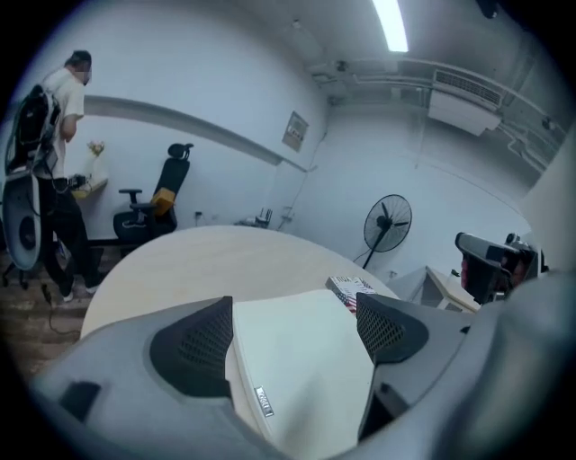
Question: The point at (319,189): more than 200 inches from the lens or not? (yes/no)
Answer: No

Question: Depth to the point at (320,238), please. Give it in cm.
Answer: 244.0

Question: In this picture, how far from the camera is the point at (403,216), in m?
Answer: 1.480

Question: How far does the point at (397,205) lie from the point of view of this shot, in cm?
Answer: 147.6

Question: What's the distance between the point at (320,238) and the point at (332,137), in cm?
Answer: 195.5

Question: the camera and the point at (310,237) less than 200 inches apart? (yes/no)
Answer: Yes

